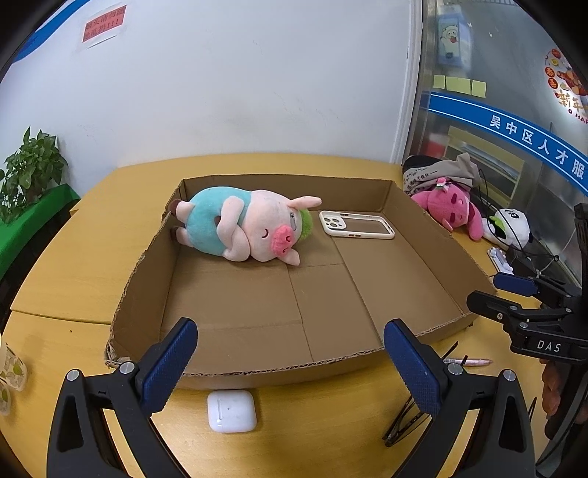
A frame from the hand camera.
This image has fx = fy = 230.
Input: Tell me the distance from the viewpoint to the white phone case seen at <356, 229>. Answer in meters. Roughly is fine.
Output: 0.42 m
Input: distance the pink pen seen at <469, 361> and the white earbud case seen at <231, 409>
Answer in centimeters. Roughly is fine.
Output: 29 cm
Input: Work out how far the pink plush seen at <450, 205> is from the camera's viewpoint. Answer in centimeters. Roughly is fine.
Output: 46 cm
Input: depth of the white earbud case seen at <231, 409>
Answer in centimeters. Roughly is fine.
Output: 16 cm
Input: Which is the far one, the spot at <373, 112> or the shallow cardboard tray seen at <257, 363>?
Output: the spot at <373, 112>
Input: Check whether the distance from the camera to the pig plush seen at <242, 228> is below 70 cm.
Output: yes
